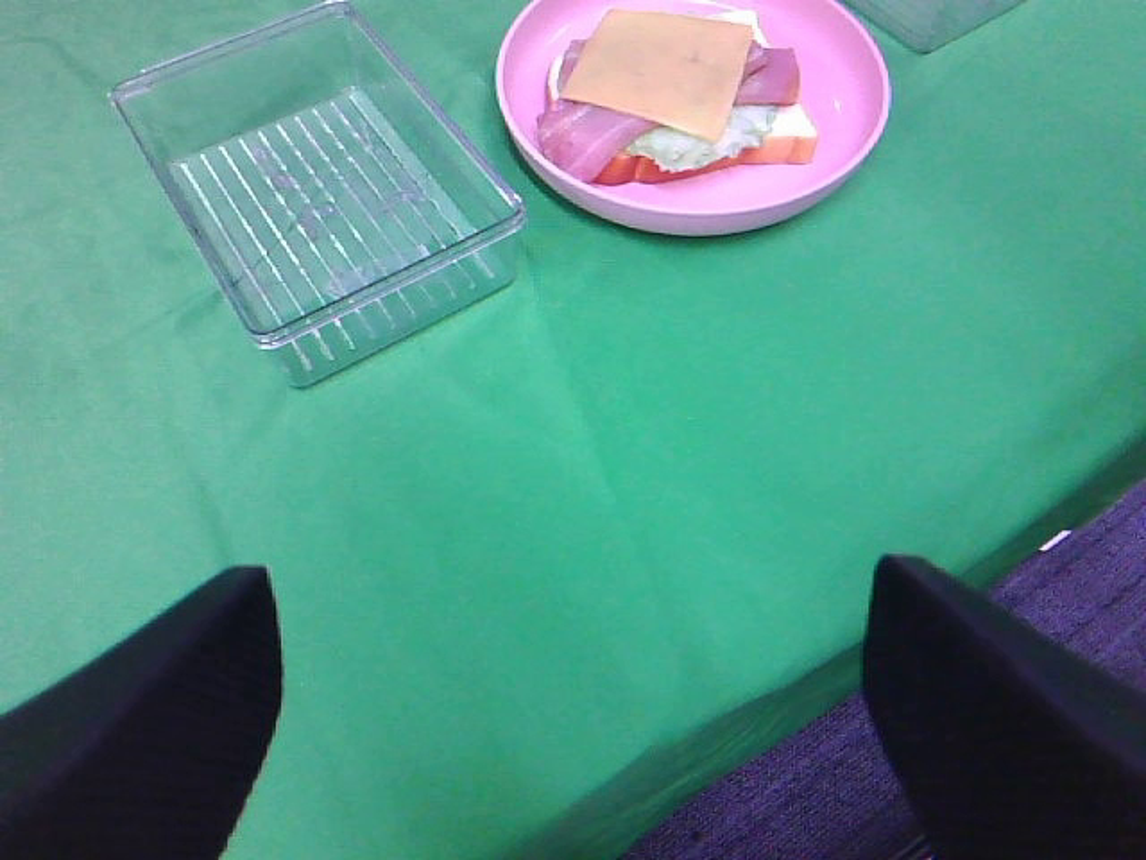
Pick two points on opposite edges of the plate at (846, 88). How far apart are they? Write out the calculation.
Actual size ≈ 19.9 cm
Edges: (504, 117), (885, 117)
Size in pixels = 885 - 504 = 381 px
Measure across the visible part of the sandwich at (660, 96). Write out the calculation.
Actual size ≈ 13.3 cm
Edges: (547, 96), (797, 96)
Size in pixels = 797 - 547 = 250 px
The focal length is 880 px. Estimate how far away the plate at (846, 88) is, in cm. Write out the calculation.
Distance = focal length * actual size / size in pixels = 880 * 19.9 / 381 = 46.0 cm
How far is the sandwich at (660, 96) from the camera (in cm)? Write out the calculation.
Distance = focal length * actual size / size in pixels = 880 * 13.3 / 250 = 46.8 cm
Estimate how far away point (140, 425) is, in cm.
39.9
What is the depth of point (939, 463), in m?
0.391
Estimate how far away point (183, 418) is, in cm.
40.1
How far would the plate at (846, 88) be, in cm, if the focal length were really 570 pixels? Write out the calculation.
Distance = focal length * actual size / size in pixels = 570 * 19.9 / 381 = 29.8 cm
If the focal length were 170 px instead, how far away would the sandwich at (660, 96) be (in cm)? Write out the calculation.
Distance = focal length * actual size / size in pixels = 170 * 13.3 / 250 = 9.0 cm
